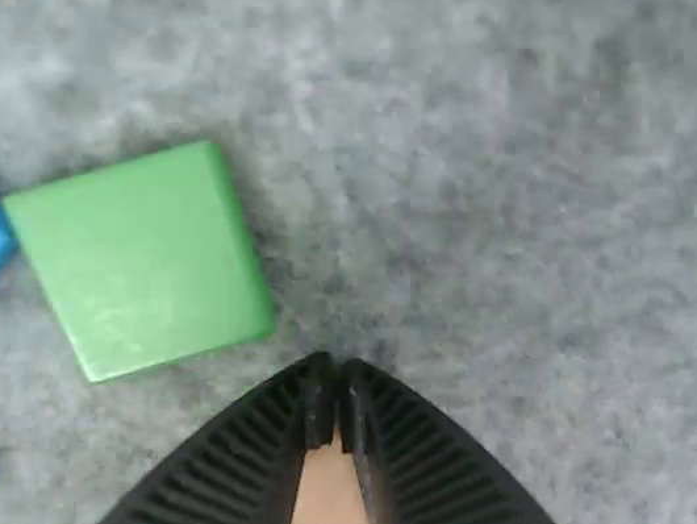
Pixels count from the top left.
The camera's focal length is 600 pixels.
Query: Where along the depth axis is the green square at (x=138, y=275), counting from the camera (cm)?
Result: about 10.6 centimetres
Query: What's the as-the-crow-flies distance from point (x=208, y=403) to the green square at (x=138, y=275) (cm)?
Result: about 3.2 centimetres
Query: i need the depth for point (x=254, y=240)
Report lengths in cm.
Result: about 11.3 centimetres
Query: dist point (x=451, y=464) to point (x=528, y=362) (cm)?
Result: about 3.7 centimetres
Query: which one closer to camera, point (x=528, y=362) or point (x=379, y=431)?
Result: point (x=379, y=431)
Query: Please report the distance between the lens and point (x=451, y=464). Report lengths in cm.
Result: about 9.4 centimetres
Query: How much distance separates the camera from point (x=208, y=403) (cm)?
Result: about 12.2 centimetres
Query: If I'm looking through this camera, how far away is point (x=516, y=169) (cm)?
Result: about 11.2 centimetres
